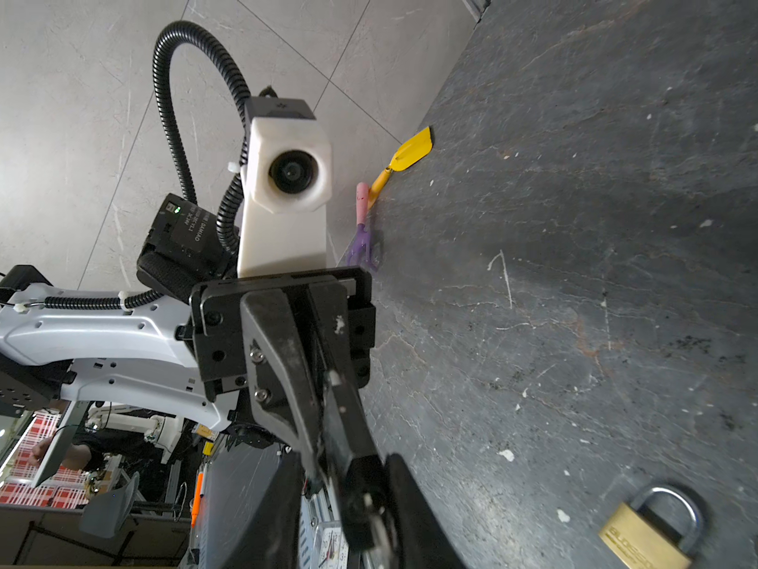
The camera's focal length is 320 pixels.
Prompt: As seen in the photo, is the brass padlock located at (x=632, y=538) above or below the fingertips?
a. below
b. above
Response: a.

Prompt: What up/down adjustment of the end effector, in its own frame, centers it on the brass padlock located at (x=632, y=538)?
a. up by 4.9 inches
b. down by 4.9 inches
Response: b.

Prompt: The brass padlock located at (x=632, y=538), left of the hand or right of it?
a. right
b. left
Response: a.

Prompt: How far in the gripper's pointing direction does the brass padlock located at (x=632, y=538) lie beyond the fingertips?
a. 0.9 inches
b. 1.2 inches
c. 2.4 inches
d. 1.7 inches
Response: d.

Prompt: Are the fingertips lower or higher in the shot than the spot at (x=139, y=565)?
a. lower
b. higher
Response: b.

